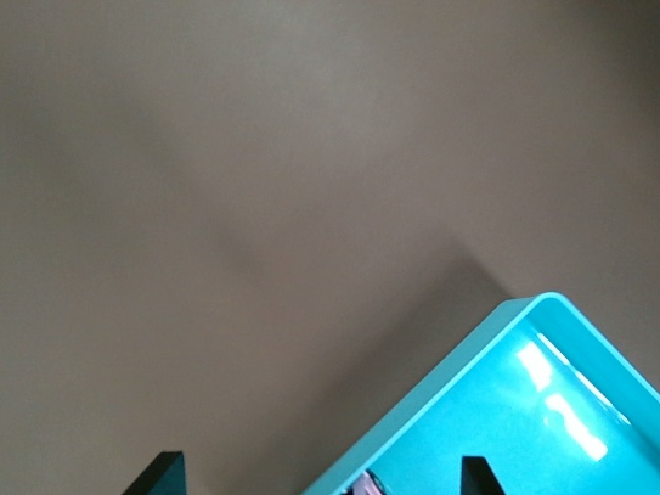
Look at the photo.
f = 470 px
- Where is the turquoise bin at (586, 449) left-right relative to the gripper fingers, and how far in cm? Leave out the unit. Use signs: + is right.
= +21.9
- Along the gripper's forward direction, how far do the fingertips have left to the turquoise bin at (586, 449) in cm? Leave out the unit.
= 24.4
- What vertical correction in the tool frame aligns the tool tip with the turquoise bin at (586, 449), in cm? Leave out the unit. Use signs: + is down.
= +11.0
